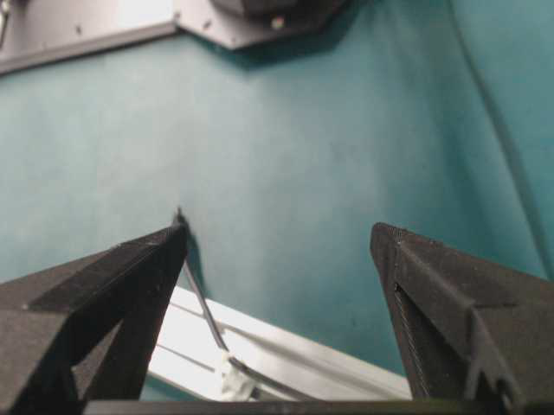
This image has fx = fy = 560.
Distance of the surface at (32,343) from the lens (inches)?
3.0 in.

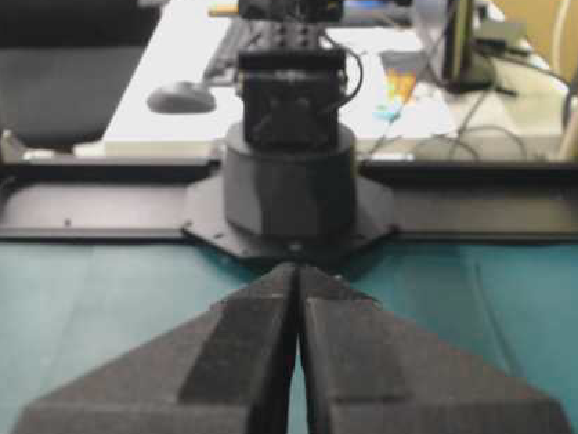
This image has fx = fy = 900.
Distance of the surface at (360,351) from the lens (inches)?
4.0 in.

